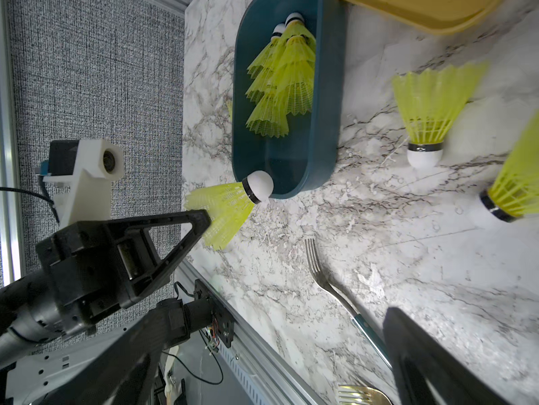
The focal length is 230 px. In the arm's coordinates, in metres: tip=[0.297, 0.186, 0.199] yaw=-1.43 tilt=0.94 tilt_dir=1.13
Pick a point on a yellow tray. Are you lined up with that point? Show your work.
Yellow tray: at (434, 16)
Going straight down, the gripper lands at: (421, 254)
Gap right in the image ≈ 0.013 m
Gap up in the image ≈ 0.203 m
Image right, in the arm's axes = (cos(yaw), sin(yaw)) = (cos(-1.43), sin(-1.43)) = (0.140, -0.990)
Image up, in the arm's axes = (-sin(yaw), cos(yaw)) = (0.990, 0.140)
Move = gap right · image right + gap up · image up = 0.013 · (0.140, -0.990) + 0.203 · (0.990, 0.140) = (0.203, 0.016) m
Target = tip + move = (0.297, 0.186) + (0.203, 0.016) = (0.500, 0.202) m
Distance to move = √(0.203² + 0.016²) = 0.204 m
Lined up (within 0.02 m)? 0.204 ≥ 0.02, so no
